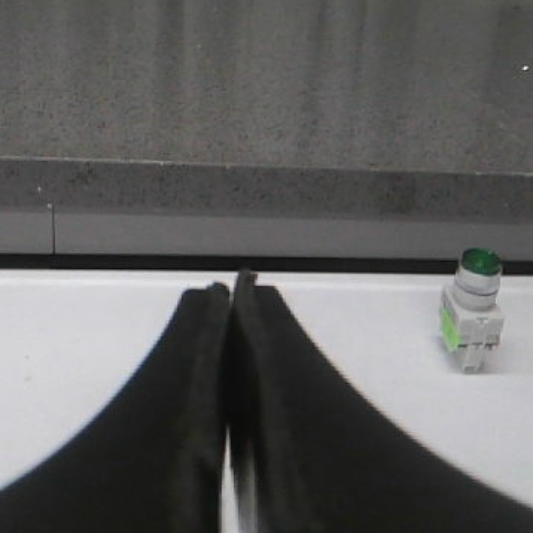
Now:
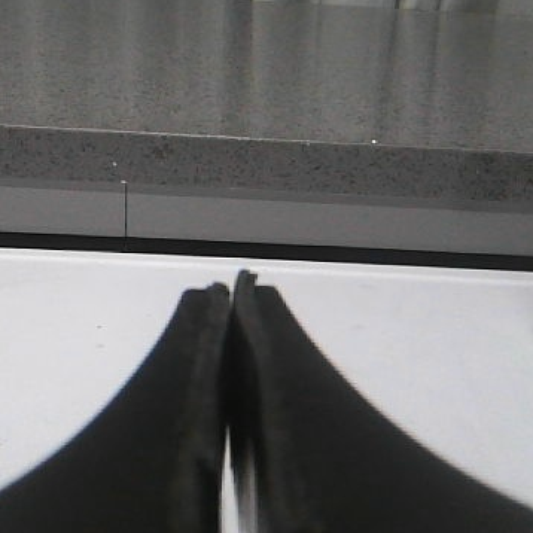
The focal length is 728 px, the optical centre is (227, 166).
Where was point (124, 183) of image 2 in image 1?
[49, 207]
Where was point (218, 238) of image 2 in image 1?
[144, 252]
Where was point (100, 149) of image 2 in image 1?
[24, 176]
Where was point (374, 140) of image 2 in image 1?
[291, 161]
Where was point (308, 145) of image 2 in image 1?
[227, 168]
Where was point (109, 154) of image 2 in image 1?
[33, 180]
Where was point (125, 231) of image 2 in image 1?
[50, 250]
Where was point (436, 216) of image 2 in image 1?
[349, 227]
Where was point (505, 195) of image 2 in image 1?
[411, 210]
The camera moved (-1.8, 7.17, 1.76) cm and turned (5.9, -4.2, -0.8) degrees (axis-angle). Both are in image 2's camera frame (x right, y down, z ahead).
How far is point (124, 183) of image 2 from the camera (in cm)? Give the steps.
Same point in image 1: (49, 207)
Lens distortion: small
Corrected for the turn = (49, 207) rotated by (-5.9, 4.2, 0.8) degrees = (102, 280)
Shift in y = 280 − 183 = 97 px
Pixels from centre = 280 − 166 = 114 px
Depth = (focal length × move down − pixels from centre × move ahead) ÷ shift = (728 × 7.17 − 114 × 1.76) ÷ 97 = (5219.76 − 200.64) ÷ 97 = 5019.12 ÷ 97 = 51.7 cm
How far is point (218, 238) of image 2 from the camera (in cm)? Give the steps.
Same point in image 1: (144, 252)
Lens distortion: small
Corrected for the turn = (144, 252) rotated by (-5.9, 4.2, 0.8) degrees = (195, 328)
Shift in y = 328 − 238 = 90 px
Pixels from centre = 328 − 166 = 162 px
Depth = (focal length × move down − pixels from centre × move ahead) ÷ shift = (728 × 7.17 − 162 × 1.76) ÷ 90 = (5219.76 − 285.12) ÷ 90 = 4934.64 ÷ 90 = 54.8 cm
